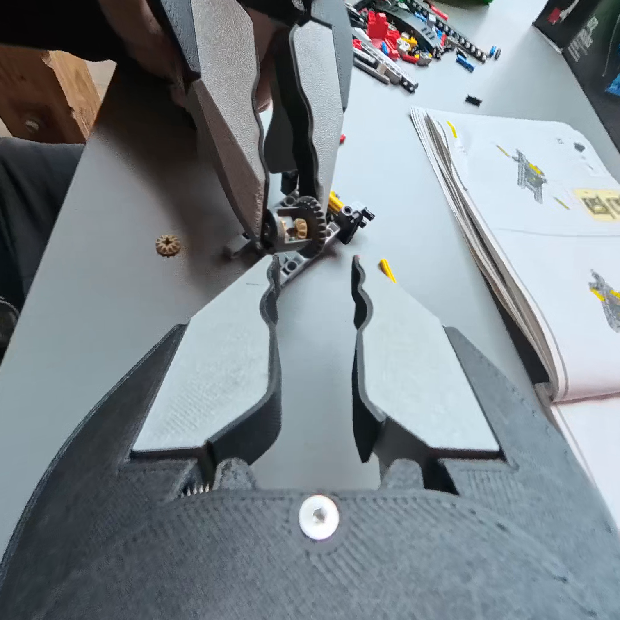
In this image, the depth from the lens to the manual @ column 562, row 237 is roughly 10 inches.
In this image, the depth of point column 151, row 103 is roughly 9 inches.
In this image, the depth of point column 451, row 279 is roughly 9 inches.
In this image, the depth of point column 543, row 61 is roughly 15 inches.
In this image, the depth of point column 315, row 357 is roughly 7 inches.
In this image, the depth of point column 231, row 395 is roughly 3 inches.
